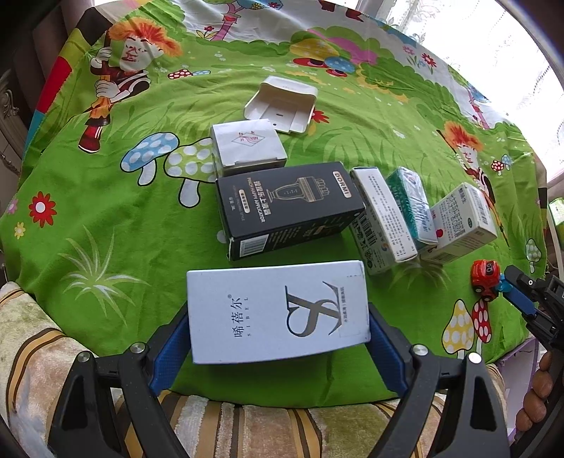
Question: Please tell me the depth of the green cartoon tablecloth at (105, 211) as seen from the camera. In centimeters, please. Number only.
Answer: 12.1

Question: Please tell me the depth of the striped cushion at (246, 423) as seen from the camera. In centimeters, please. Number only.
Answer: 8.6

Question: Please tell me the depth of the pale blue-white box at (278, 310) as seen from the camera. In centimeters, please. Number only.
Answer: 9.0

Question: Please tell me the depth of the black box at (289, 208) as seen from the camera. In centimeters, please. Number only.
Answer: 11.4

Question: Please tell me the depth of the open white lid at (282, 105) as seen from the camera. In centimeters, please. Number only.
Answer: 19.8

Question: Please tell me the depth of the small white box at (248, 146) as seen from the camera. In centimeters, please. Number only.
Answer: 12.1

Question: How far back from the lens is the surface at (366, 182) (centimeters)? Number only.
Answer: 13.9

